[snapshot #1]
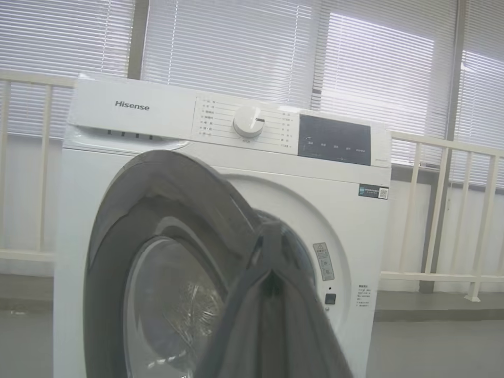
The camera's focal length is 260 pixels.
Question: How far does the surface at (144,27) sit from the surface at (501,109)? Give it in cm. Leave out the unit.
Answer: 196

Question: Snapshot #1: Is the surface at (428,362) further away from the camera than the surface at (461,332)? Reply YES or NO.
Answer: NO

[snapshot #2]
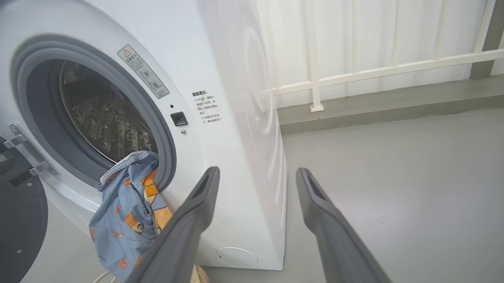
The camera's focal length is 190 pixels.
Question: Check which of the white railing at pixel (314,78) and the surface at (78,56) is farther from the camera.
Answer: white railing at pixel (314,78)

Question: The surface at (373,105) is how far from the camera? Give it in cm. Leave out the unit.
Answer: 102

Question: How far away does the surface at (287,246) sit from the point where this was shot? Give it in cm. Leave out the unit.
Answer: 55

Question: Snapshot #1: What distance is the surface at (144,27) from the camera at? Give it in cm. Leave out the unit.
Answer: 121

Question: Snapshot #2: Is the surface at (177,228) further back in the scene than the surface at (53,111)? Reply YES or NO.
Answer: NO

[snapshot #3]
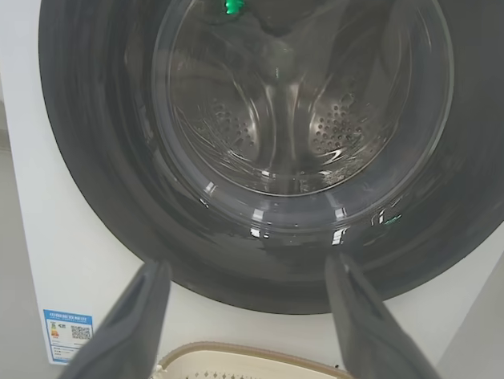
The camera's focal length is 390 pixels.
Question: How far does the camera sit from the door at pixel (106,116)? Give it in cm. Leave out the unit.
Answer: 38

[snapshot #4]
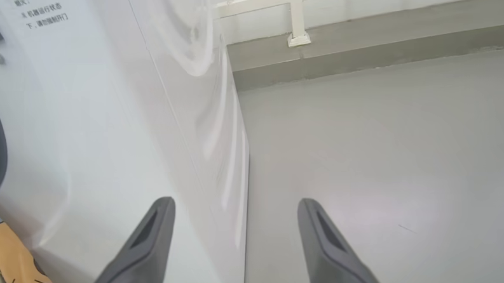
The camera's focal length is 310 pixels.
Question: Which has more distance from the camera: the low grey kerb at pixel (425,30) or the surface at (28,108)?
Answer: low grey kerb at pixel (425,30)

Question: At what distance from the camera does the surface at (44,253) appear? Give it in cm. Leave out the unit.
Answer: 33

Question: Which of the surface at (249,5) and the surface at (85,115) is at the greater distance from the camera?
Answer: surface at (249,5)

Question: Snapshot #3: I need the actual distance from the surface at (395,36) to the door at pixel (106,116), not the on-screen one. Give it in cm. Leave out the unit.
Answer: 29

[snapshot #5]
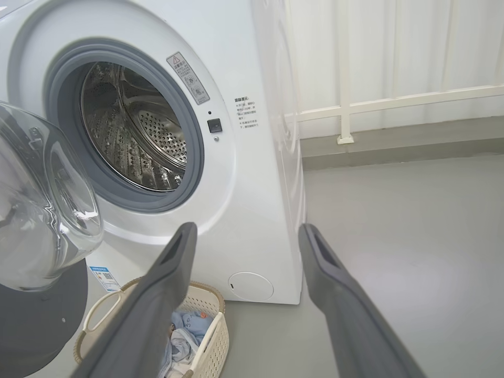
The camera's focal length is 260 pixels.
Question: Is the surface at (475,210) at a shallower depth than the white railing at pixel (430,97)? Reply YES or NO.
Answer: YES

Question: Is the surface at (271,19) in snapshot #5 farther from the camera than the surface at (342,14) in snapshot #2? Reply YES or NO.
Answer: NO

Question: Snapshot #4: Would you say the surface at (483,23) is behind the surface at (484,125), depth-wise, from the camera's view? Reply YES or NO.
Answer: YES

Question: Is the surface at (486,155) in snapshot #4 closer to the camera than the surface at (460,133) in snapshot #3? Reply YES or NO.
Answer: NO

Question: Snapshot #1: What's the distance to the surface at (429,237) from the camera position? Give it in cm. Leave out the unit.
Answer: 137

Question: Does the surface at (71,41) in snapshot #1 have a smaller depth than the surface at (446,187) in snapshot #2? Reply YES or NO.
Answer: NO

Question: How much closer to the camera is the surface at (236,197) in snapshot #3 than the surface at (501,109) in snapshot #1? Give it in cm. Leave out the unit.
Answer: 87

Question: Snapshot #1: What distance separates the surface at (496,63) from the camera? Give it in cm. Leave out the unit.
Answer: 130

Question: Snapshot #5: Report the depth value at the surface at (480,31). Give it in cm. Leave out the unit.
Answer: 93

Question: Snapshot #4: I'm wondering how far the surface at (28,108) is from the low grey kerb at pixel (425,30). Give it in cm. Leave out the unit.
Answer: 107

